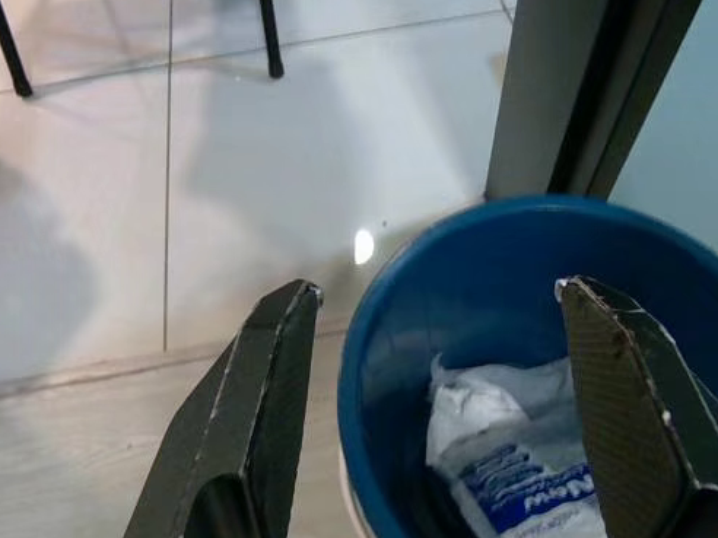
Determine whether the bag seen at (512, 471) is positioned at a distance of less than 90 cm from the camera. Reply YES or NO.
YES

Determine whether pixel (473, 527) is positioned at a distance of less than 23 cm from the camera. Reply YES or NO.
NO

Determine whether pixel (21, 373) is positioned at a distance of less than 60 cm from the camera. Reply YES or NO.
NO

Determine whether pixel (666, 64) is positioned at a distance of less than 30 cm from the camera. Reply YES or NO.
NO

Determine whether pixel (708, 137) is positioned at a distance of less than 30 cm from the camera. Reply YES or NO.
NO

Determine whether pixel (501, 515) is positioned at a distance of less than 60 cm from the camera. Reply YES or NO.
YES

